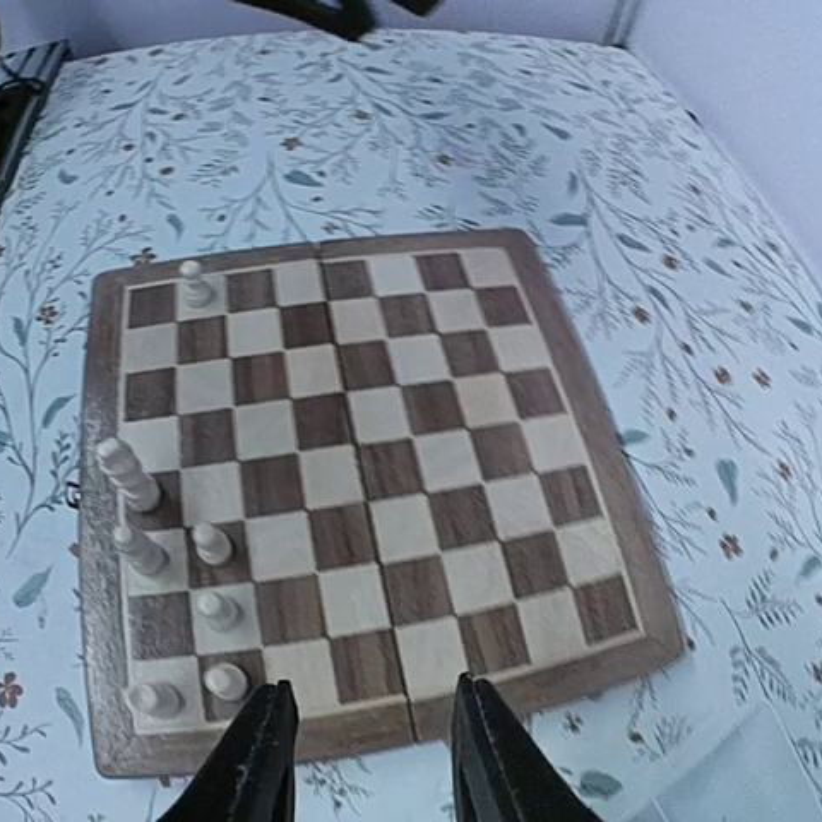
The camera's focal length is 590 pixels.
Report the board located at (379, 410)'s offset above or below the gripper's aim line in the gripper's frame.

1.6 inches down.

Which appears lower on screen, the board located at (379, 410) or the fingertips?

The fingertips.

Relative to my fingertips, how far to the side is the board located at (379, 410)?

0.3 inches right.

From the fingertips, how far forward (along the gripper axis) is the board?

8.2 inches.

